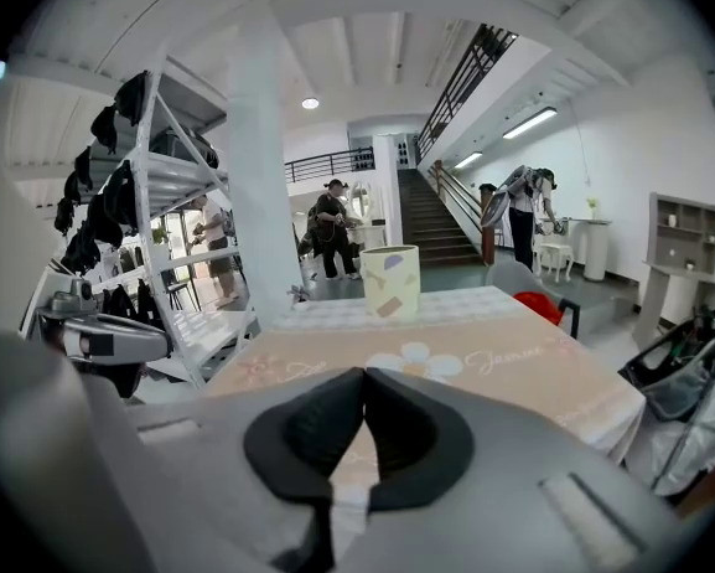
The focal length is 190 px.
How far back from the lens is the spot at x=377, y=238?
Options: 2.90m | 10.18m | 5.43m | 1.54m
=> 2.90m
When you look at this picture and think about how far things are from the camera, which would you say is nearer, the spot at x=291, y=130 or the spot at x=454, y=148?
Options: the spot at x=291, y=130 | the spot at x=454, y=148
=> the spot at x=454, y=148
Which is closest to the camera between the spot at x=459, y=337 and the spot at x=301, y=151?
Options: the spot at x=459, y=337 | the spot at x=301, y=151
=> the spot at x=459, y=337
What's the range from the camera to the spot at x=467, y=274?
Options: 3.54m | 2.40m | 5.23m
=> 2.40m
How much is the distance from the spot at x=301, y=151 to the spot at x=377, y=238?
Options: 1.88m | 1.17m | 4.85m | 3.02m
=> 4.85m
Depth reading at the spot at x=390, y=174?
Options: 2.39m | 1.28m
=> 2.39m
